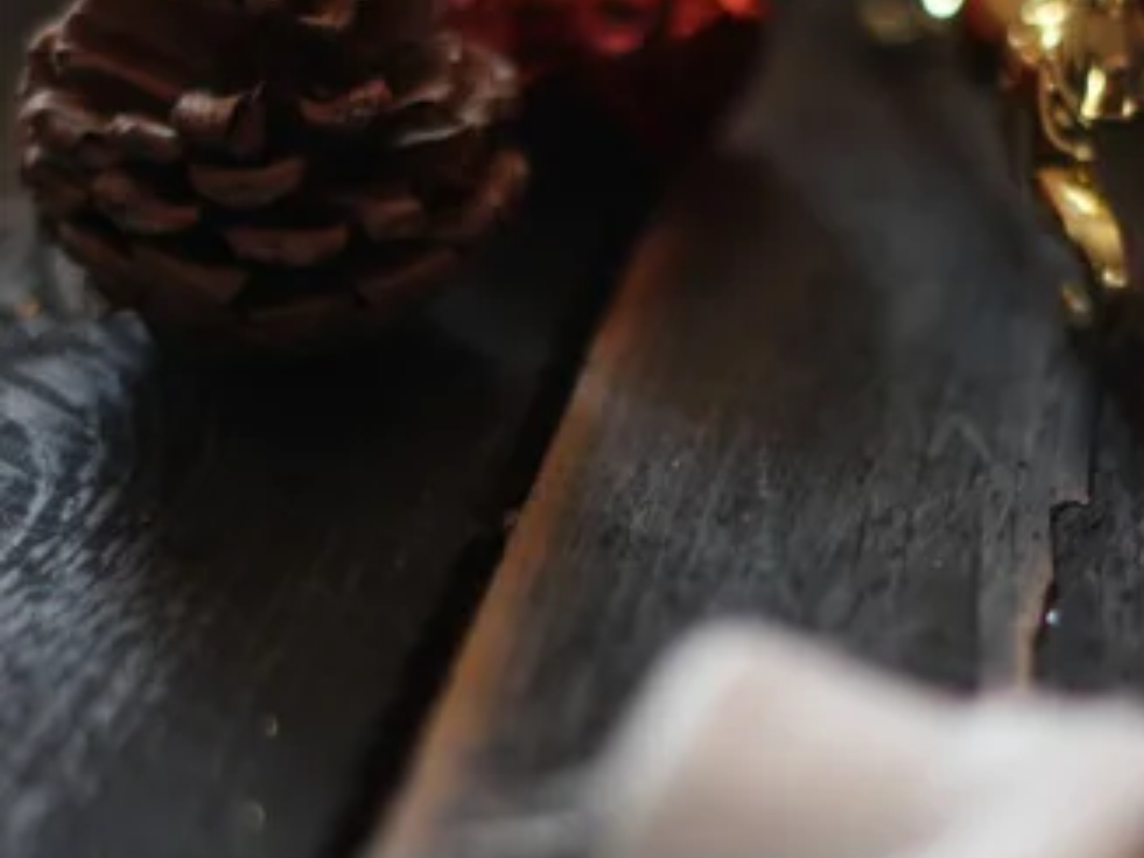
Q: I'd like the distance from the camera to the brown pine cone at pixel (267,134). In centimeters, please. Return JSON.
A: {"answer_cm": 33.1}
